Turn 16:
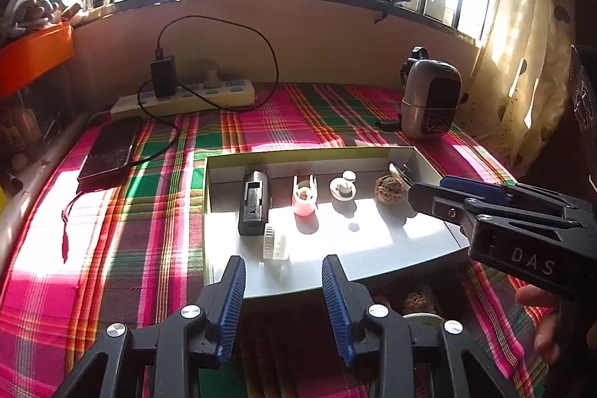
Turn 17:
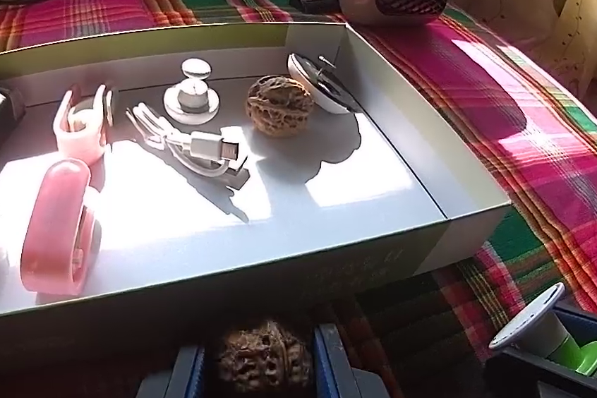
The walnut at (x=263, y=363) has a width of 2.5 cm.
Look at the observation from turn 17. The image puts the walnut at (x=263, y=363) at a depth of 10.6 cm.
